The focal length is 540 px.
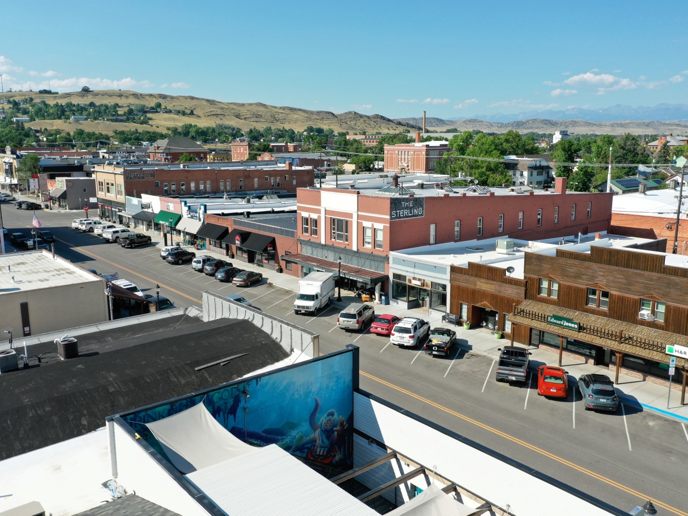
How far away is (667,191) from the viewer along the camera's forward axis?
231 ft

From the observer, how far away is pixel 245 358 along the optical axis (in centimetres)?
1952

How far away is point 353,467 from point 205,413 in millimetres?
5858

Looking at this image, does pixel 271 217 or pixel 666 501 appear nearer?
pixel 666 501

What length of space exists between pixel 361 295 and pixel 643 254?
2061 centimetres

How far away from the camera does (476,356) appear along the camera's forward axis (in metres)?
30.7

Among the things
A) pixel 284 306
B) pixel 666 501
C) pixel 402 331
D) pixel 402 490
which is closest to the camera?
pixel 402 490

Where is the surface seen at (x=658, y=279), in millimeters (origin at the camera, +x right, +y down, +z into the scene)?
(15379, 1072, 26472)

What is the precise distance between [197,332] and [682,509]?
1806cm

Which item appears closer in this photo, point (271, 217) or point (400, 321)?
point (400, 321)

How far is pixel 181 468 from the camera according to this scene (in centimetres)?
1240

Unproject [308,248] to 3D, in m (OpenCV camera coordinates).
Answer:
(-3.12, -0.79, 47.17)

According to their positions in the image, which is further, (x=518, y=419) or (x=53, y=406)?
(x=518, y=419)

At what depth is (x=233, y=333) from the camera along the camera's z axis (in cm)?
2153

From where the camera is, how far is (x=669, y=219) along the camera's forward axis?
54427 millimetres

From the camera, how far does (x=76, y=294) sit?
93.4 feet

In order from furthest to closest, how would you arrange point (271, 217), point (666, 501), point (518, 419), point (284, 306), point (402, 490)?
1. point (271, 217)
2. point (284, 306)
3. point (518, 419)
4. point (666, 501)
5. point (402, 490)

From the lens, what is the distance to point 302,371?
53.1 ft

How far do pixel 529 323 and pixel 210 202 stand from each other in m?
48.8

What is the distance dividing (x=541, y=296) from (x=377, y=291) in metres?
13.2

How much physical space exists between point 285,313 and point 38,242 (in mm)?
39649

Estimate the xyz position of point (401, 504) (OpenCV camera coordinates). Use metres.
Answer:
(1.63, 7.01, 15.33)

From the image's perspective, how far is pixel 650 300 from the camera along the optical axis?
2696 centimetres
